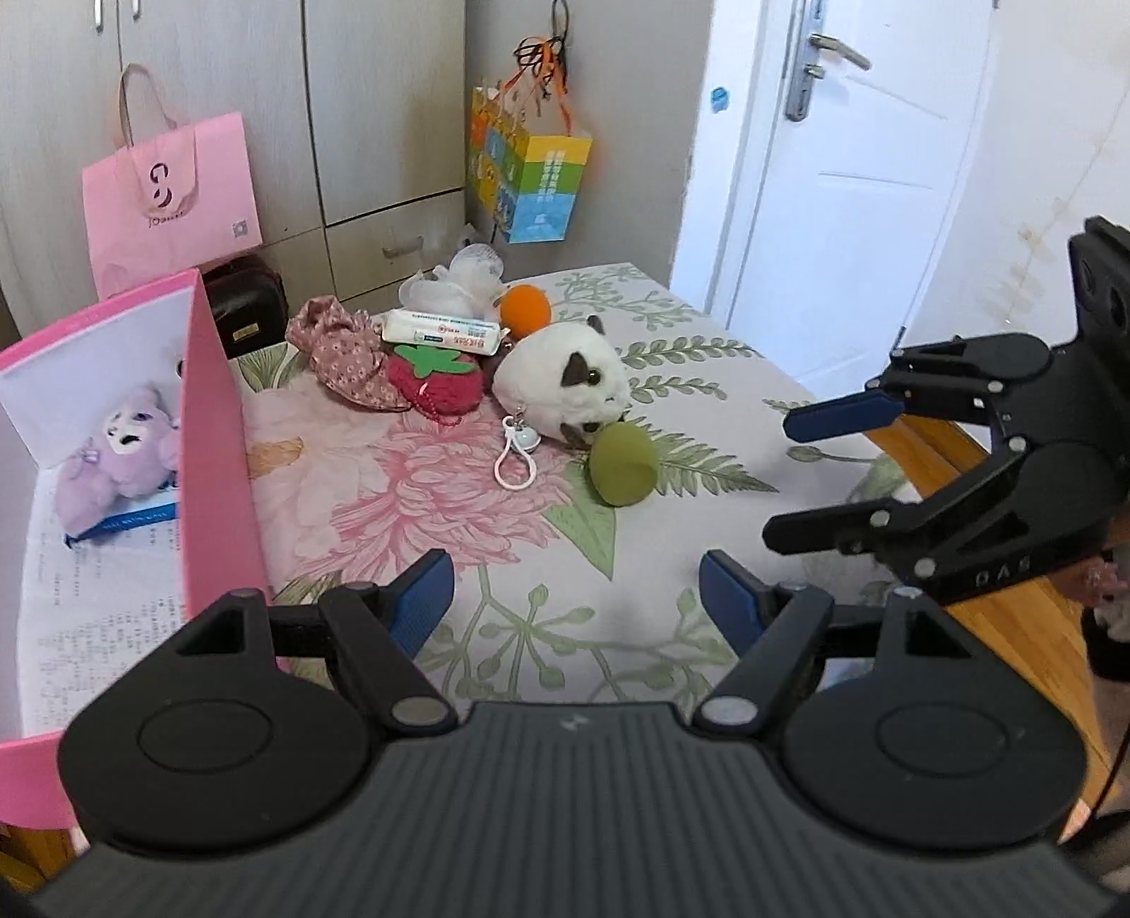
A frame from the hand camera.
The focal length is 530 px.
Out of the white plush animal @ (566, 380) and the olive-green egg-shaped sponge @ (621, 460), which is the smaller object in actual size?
olive-green egg-shaped sponge
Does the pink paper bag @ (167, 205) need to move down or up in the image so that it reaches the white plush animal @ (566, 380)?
down
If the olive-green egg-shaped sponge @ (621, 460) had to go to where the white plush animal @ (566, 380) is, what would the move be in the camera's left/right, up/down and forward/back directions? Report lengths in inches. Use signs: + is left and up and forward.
1.2, 1.7, 0.2
